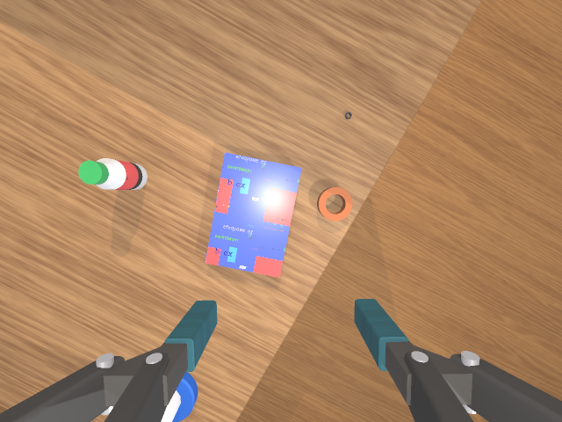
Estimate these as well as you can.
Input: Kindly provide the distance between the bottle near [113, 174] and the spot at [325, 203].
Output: 304 mm
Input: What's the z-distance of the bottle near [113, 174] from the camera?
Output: 345 mm
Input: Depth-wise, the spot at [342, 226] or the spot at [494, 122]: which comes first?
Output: The spot at [342, 226]
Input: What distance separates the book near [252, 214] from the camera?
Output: 405 mm
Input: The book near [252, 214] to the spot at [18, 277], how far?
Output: 419 mm
